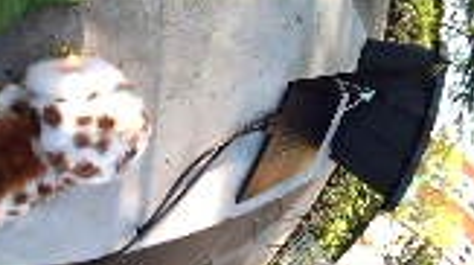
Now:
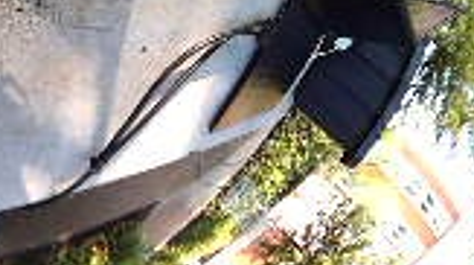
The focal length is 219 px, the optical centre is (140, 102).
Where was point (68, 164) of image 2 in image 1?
[118, 234]
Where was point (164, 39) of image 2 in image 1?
[181, 152]
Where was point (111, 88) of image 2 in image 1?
[146, 186]
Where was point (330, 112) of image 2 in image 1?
[366, 161]
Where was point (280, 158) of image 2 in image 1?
[341, 206]
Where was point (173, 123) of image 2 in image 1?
[200, 201]
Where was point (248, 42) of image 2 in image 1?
[256, 135]
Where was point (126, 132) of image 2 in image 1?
[161, 211]
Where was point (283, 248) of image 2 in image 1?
out of view
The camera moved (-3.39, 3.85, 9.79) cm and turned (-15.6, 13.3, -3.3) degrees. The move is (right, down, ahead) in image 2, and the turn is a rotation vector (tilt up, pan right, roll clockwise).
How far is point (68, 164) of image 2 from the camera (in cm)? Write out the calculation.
Same point in image 1: (118, 234)
Lens distortion: too large to triangulate
Depth ≈ 20.3 cm
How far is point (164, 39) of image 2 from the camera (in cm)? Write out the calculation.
Same point in image 1: (181, 152)
Lens distortion: small
Corrected for the turn = (181, 152) rotated by (15.6, -13.3, 3.3) degrees = (128, 92)
Shift in y = 92 - 39 = 53 px
Pixels from centre = 92 - 102 = -10 px
Depth = (focal length × move down - pixels from centre × move ahead) / shift = (219 × 3.85 - (-10) × 9.79) / 53 = (843.15 - (-97.9)) / 53 = 941.05 / 53 = 17.8 cm
